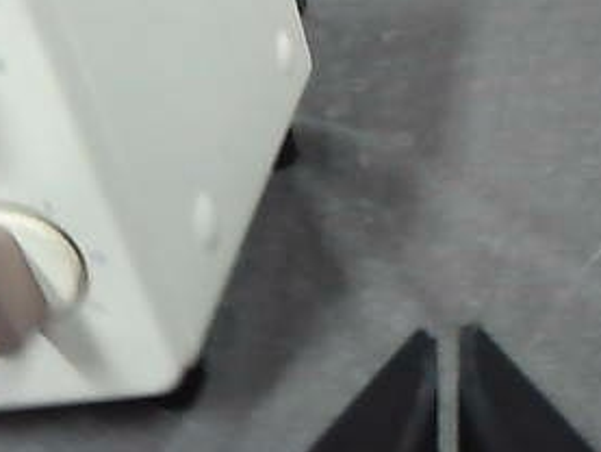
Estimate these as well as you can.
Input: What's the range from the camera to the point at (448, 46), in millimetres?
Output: 512 millimetres
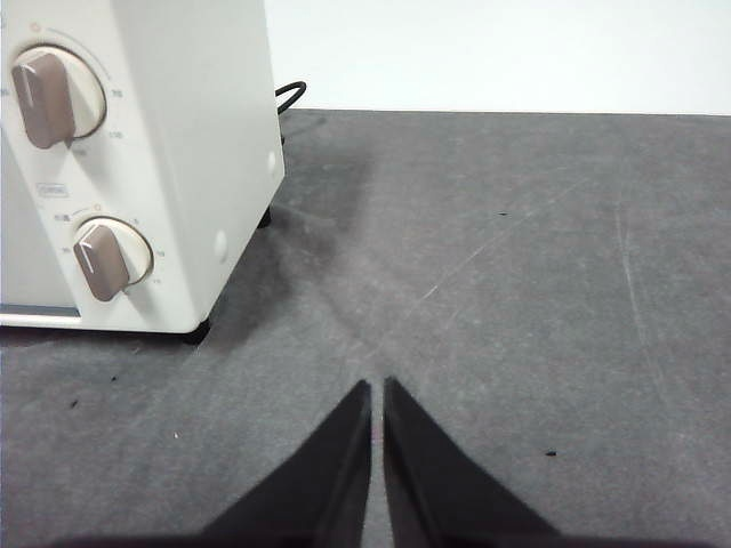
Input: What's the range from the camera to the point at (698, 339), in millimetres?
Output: 309 millimetres
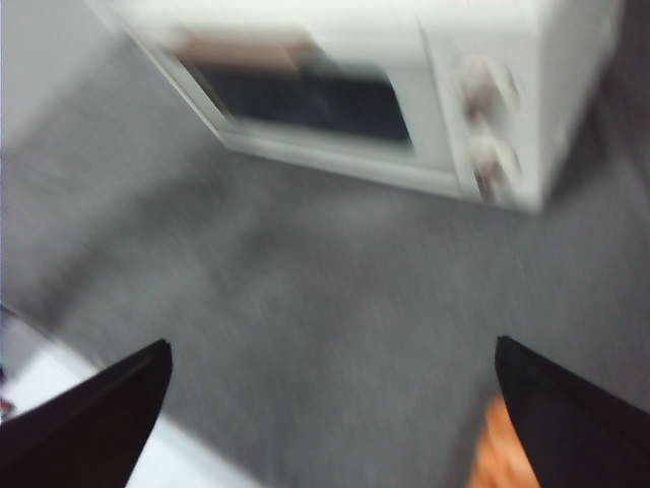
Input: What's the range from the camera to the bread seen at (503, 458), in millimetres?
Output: 295 millimetres
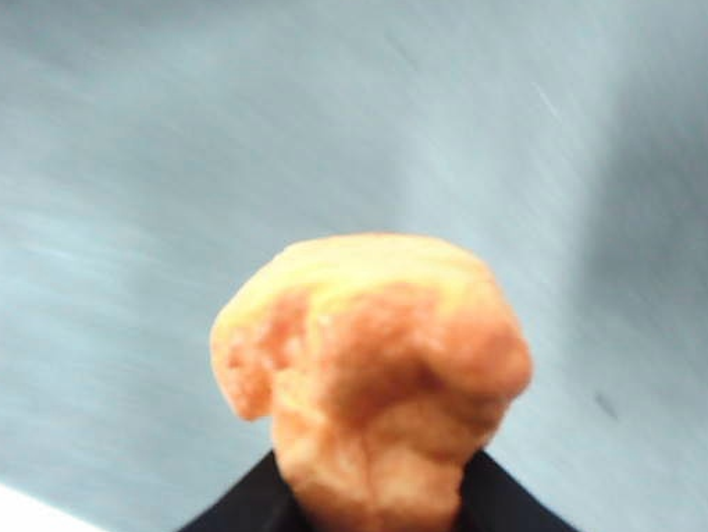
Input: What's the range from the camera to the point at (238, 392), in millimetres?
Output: 87 millimetres
